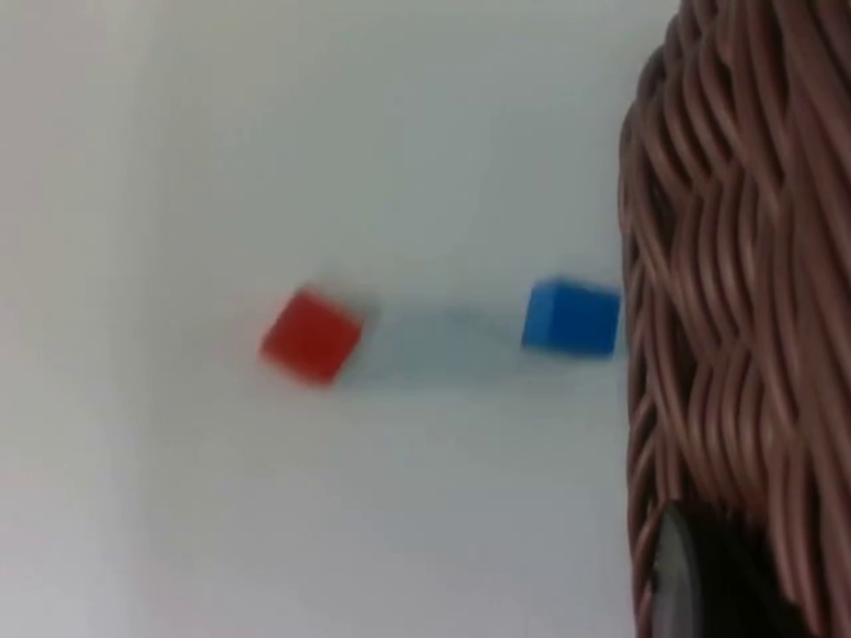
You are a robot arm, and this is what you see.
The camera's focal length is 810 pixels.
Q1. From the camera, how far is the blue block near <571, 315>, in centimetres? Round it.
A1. Approx. 32 centimetres.

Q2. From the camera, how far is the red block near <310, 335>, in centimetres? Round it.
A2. Approx. 29 centimetres.

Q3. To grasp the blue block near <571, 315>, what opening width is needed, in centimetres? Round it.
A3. Approx. 4 centimetres.

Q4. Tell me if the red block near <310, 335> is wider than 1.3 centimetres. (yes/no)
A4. Yes.

